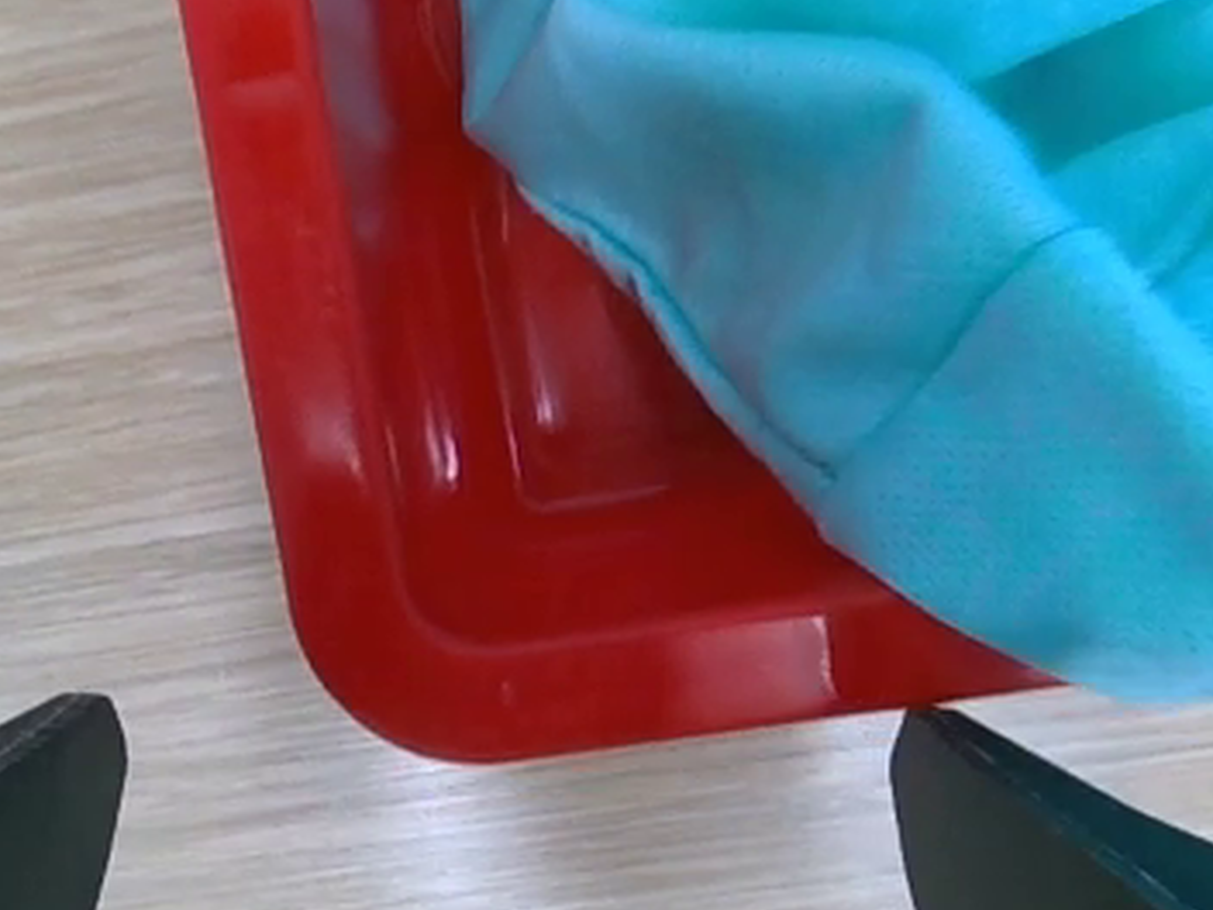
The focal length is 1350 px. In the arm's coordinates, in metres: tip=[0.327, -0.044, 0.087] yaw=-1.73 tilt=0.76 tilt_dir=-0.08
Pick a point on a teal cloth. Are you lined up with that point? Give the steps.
Teal cloth: pixel (1094, 143)
Spot straight below the gripper: (496, 733)
Offset right in the picture ≈ 0.065 m
Offset up in the picture ≈ 0.065 m
Picture right, in the arm's axes = (cos(yaw), sin(yaw)) = (cos(-1.73), sin(-1.73)) = (-0.159, -0.987)
Picture up, in the arm's axes = (-sin(yaw), cos(yaw)) = (0.987, -0.159)
Move = offset right * picture right + offset up * picture up = 0.065 * (-0.159, -0.987) + 0.065 * (0.987, -0.159) = (0.054, -0.074) m
Goal = tip + move = (0.327, -0.044) + (0.054, -0.074) = (0.381, -0.118) m
Length of the move = sqrt(0.054^2 + (-0.074)^2) = 0.092 m
Lined up (within 0.02 m)? 0.092 >= 0.02, so no
